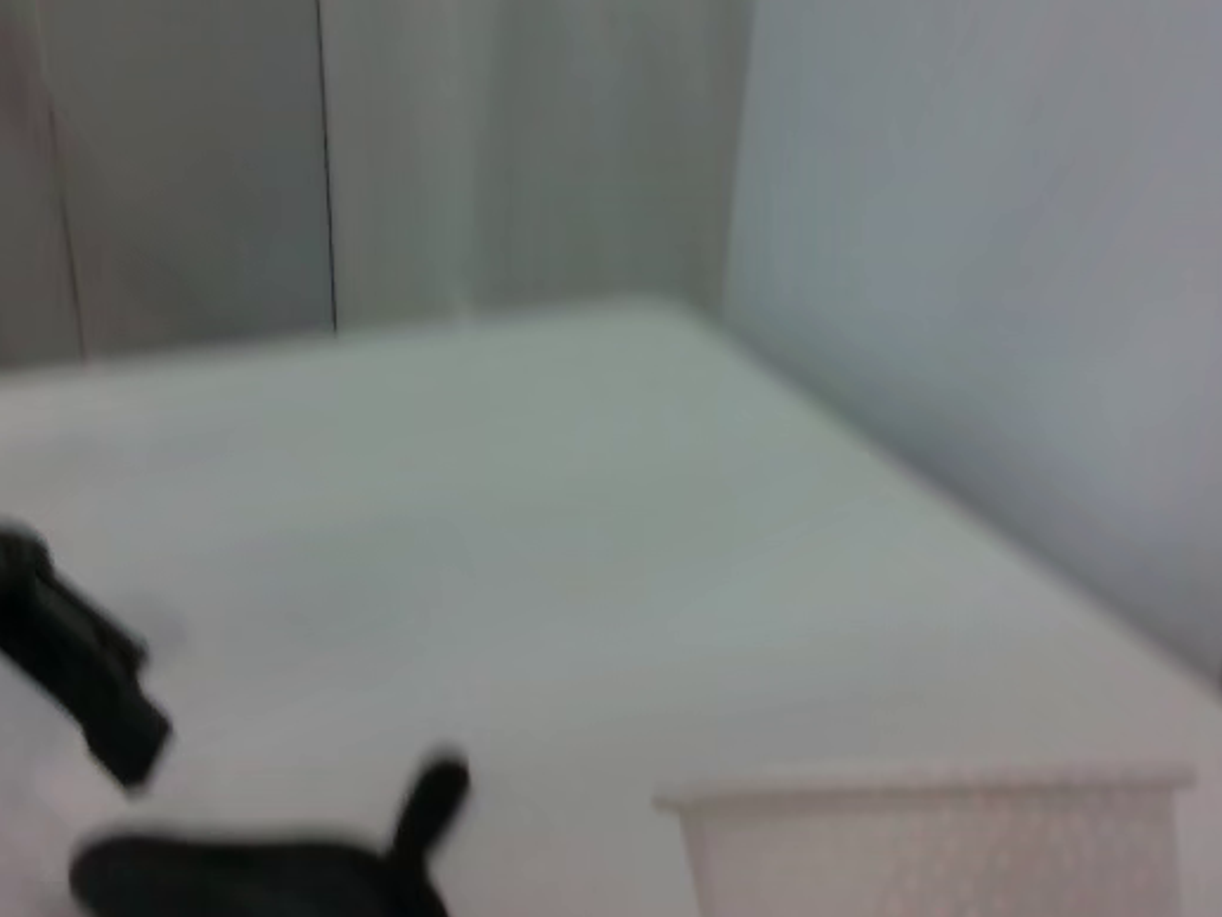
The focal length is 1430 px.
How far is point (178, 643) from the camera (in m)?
0.527
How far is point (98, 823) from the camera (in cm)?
44.1
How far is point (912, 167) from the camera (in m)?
0.703
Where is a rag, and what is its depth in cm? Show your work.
Position in the image: (261, 899)
Opposite edges: (72, 890), (427, 869)
Apparent span = √((427 - 72)² + (890 - 869)²) = 356 px
True span ≈ 9.5 cm
Distance from the camera = focal length × true span / apparent span = 1430 × 9.5 / 356 = 38.2 cm
